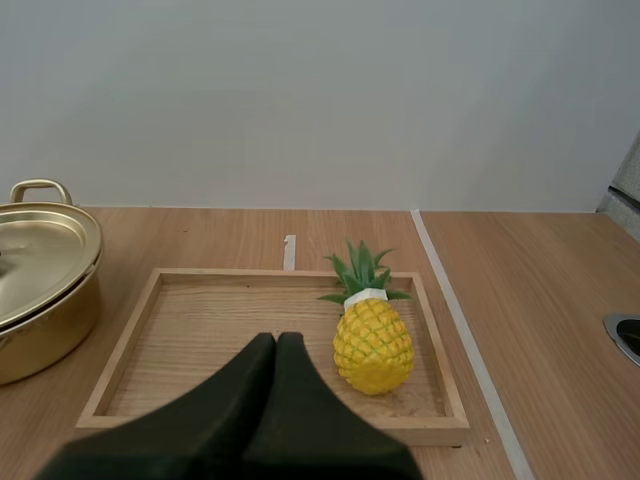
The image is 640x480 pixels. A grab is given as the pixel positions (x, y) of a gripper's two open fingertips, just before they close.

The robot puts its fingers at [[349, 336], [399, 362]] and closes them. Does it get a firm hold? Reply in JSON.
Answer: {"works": false, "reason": "too_narrow"}

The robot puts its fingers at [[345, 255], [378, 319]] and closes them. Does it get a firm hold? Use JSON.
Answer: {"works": false, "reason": "finger_hits_object"}

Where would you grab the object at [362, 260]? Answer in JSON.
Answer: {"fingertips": [[308, 329], [416, 324]]}

